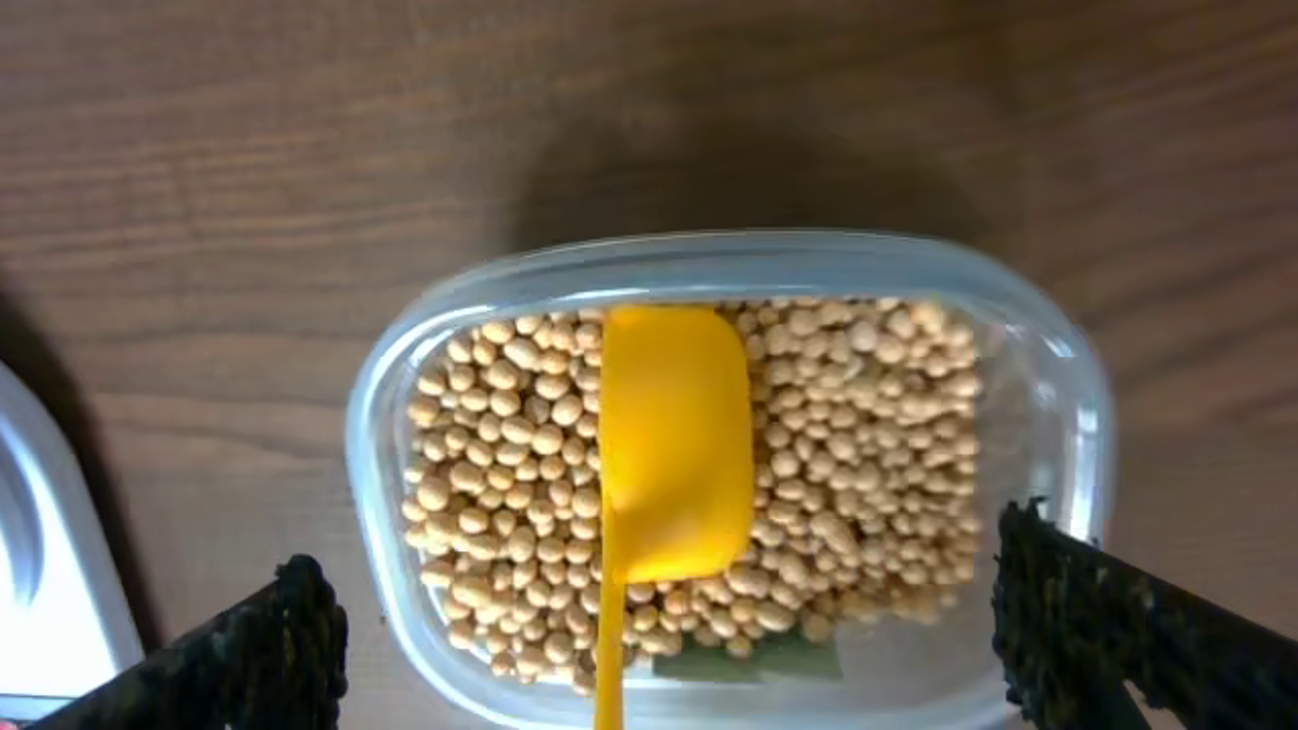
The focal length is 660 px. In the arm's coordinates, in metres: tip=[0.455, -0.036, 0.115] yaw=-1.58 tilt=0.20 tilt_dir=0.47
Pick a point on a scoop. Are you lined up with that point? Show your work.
Scoop: pixel (674, 467)
Spot straight below the gripper: (661, 482)
Gap right in the image ~ 0.003 m
Gap up in the image ~ 0.003 m
Image right, in the arm's axes = (cos(yaw), sin(yaw)) = (cos(-1.58), sin(-1.58)) = (-0.009, -1.000)
Image up, in the arm's axes = (-sin(yaw), cos(yaw)) = (1.000, -0.009)
Move = gap right * image right + gap up * image up = 0.003 * (-0.009, -1.000) + 0.003 * (1.000, -0.009) = (0.003, -0.003) m
Target = tip + move = (0.455, -0.036) + (0.003, -0.003) = (0.458, -0.039) m
Length of the move = sqrt(0.003**2 + (-0.003)**2) = 0.004 m
Lined up (within 0.02 m)? 0.004 < 0.02, so yes
